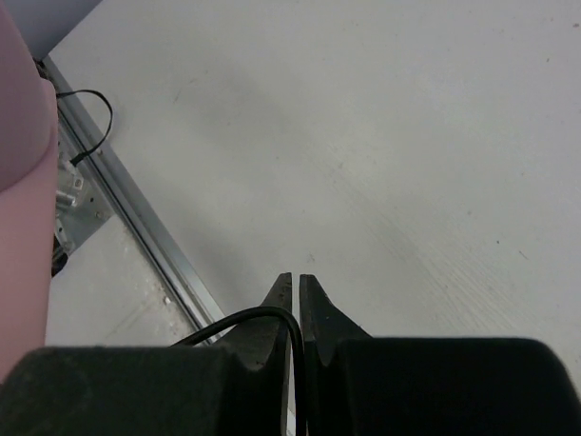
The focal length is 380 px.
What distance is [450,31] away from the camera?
1.389ft

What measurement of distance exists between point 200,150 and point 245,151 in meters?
0.07

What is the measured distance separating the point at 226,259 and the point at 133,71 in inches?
12.94

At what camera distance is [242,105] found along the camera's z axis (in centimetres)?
48.3

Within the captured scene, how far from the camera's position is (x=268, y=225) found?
43.2 centimetres

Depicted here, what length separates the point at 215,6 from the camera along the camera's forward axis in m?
0.54

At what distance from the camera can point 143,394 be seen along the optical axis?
1.23 inches

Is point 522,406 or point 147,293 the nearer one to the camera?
point 522,406

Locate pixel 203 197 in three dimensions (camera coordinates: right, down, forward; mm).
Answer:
(-107, -25, 466)

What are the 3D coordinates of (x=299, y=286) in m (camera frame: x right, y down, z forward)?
(0.003, 0.023, 0.126)

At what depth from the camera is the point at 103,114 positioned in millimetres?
551

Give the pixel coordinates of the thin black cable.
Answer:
(297,336)

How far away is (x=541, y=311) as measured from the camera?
0.33 metres

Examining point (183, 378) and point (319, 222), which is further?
point (319, 222)

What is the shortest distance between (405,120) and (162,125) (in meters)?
0.32

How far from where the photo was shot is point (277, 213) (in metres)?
0.43

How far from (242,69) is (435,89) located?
0.25m
